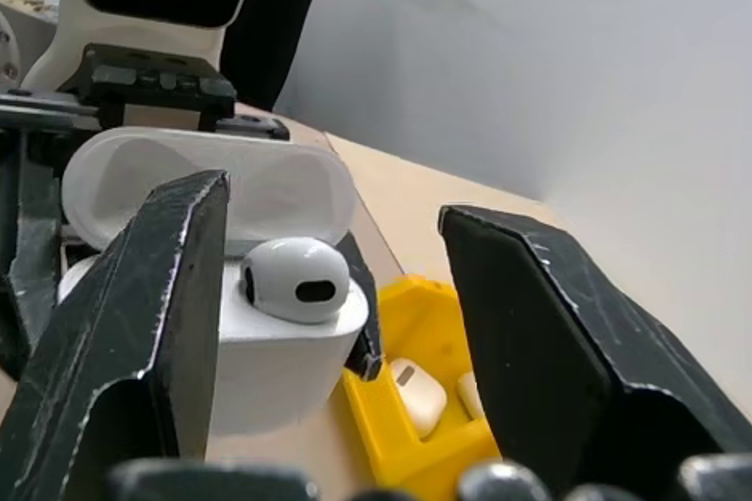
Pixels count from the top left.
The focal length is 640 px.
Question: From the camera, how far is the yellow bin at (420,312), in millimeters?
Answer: 381 mm

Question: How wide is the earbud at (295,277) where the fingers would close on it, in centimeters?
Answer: 1.9 cm

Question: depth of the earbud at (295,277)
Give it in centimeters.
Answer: 10.8 cm

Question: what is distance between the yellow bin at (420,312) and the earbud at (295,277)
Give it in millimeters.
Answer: 290 mm

